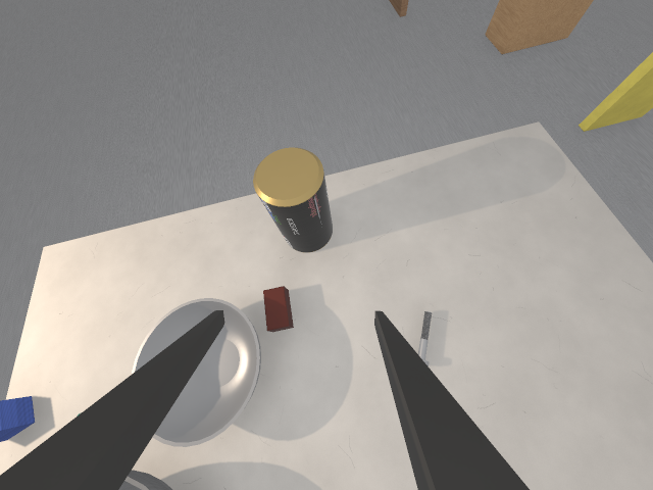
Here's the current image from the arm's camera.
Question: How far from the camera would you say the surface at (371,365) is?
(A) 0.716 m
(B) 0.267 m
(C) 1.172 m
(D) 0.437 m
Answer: (B)

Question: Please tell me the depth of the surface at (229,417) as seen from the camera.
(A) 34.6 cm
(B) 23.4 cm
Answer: (B)

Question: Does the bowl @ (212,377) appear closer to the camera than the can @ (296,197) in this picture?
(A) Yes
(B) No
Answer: (B)

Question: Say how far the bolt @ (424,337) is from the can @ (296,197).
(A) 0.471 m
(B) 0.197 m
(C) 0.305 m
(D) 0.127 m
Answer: (B)

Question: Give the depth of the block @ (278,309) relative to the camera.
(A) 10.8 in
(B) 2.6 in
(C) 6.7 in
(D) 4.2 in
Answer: (A)

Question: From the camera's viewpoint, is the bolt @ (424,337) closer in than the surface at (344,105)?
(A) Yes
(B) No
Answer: (A)

